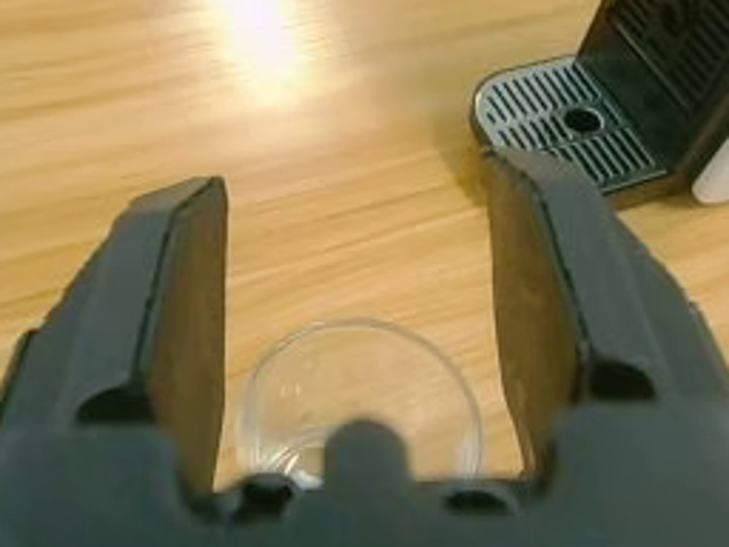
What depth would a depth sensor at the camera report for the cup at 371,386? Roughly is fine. 34 cm
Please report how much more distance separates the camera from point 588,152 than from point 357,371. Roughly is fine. 6 cm
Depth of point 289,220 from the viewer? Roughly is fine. 38 cm
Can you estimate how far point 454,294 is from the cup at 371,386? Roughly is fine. 6 cm
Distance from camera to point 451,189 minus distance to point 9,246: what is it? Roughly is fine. 6 cm
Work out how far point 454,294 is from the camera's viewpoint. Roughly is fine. 37 cm
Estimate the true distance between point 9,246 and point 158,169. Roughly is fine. 7 cm
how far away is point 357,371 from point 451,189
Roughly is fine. 11 cm
